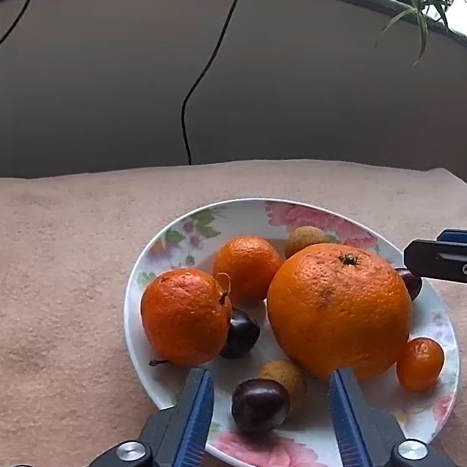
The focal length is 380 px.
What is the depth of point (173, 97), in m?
0.393
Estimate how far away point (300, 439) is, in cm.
15.6
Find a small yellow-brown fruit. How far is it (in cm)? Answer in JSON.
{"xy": [280, 370], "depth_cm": 16.8}
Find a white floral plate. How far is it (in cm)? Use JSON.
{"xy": [301, 452], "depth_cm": 14.6}
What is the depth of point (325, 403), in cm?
18.0
